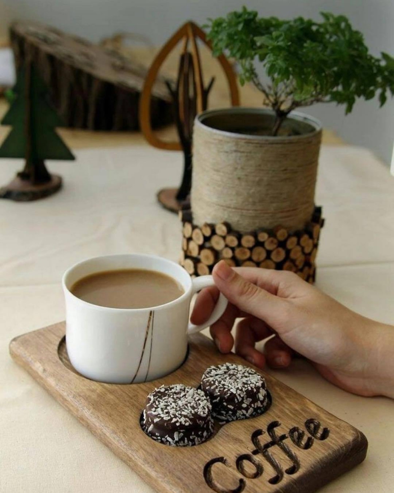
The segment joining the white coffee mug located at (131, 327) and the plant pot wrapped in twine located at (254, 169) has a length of 20.4 cm.
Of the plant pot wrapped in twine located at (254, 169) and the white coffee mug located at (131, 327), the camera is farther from the plant pot wrapped in twine.
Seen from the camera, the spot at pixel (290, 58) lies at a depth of 75.3 cm.
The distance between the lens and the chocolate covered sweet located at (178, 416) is 62.7 cm.
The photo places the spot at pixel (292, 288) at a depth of 72.0 cm.
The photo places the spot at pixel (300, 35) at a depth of 78.7 cm.
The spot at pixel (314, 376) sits 72.8 cm from the camera.
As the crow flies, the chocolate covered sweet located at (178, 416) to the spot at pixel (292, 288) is 14.7 cm.
